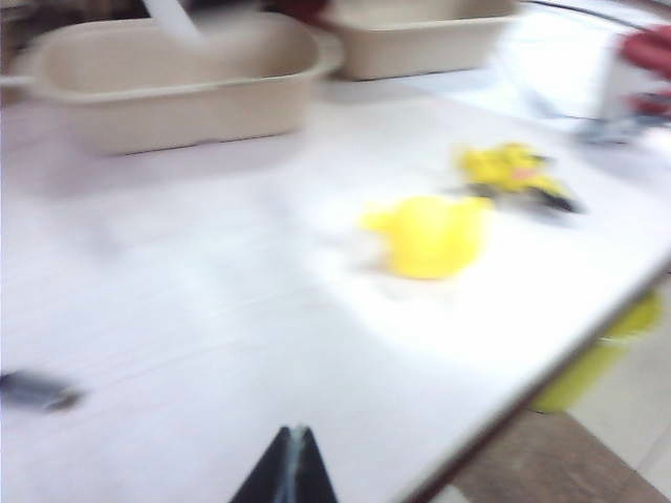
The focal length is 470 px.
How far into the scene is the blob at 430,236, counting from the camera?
0.226 m
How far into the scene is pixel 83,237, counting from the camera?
0.250 m
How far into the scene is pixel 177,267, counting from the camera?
0.239 m
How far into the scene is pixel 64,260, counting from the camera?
0.238 m
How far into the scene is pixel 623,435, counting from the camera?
0.970 m
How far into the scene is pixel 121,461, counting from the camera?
0.173 m
